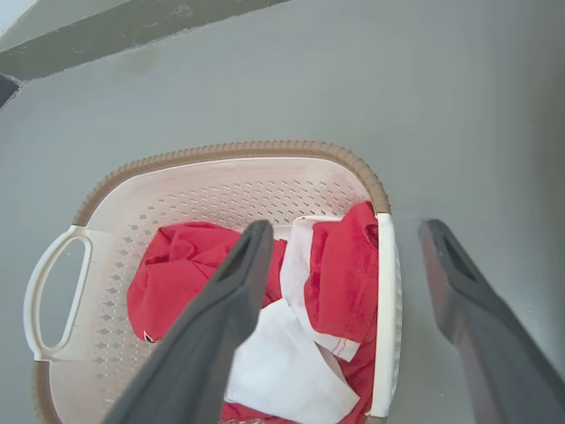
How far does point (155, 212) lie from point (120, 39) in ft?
1.396

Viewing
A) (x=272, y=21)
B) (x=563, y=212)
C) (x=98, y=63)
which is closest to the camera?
(x=563, y=212)

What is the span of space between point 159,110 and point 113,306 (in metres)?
0.328

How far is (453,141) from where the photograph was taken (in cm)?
34.9

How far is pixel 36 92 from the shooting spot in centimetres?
78.5

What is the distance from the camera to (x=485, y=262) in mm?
302

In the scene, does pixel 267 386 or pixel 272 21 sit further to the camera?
pixel 272 21

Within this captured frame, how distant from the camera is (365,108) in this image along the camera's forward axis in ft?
1.345

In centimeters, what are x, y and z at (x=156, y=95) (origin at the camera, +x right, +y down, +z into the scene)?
(-19.4, -18.2, 60.3)

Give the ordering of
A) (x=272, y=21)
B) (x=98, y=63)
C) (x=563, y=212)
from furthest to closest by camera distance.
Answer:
(x=98, y=63)
(x=272, y=21)
(x=563, y=212)

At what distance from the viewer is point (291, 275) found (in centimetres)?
32.8

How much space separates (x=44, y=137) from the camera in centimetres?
71.4

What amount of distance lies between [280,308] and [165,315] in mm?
107

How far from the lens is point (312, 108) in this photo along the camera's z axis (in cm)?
44.7

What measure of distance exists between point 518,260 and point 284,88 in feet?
1.111

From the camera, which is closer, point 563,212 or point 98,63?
point 563,212

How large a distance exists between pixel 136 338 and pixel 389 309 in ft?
0.871

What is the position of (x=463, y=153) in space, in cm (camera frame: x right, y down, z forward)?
(17.5, -5.6, 34.0)

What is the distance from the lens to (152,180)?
36.6cm

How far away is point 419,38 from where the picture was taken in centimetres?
40.5

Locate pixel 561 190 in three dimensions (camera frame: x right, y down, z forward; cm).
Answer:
(23.9, -1.8, 28.9)

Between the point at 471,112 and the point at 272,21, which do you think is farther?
the point at 272,21

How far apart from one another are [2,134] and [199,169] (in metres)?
0.666
